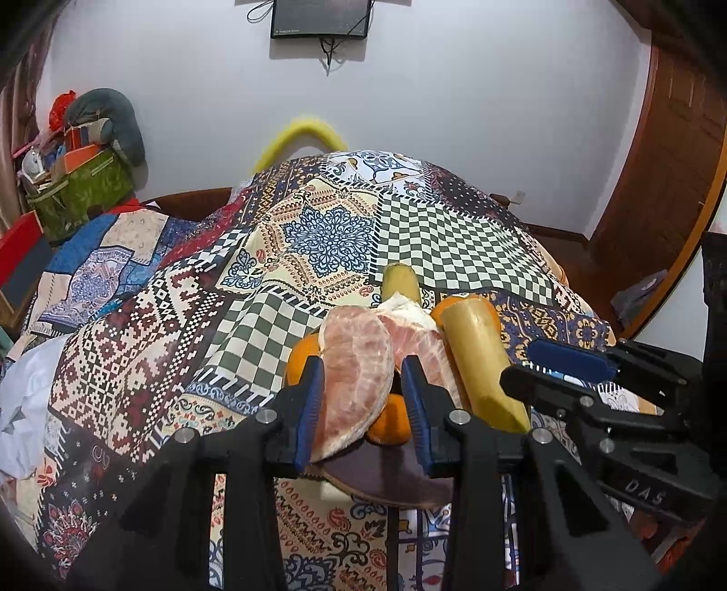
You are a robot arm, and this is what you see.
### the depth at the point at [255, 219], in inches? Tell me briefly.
Looking through the camera, the point at [255, 219] is about 16 in away.

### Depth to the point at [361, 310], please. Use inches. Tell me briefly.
Along the camera's viewing axis, the point at [361, 310] is 7 in out.

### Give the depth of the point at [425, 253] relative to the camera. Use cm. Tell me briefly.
Along the camera's viewing axis, the point at [425, 253] is 35 cm out.

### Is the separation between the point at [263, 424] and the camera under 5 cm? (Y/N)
N

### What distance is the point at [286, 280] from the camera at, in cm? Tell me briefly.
From the lens, the point at [286, 280] is about 27 cm away.

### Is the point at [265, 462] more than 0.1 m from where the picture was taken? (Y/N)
N

